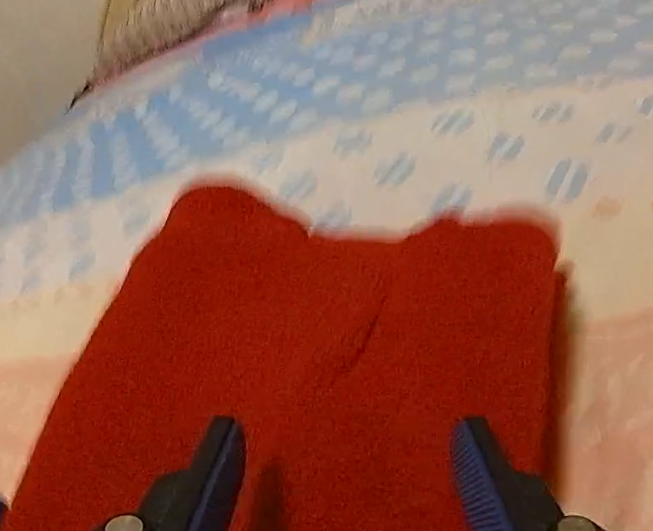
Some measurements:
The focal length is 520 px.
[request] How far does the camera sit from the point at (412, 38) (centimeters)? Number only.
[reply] 57.4
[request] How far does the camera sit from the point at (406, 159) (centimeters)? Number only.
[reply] 33.4
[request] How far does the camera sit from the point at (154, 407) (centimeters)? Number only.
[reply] 19.1
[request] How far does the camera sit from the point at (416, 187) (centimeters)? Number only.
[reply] 30.4
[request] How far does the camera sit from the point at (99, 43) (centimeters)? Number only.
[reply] 176.4
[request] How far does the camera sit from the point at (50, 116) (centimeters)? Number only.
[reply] 207.4
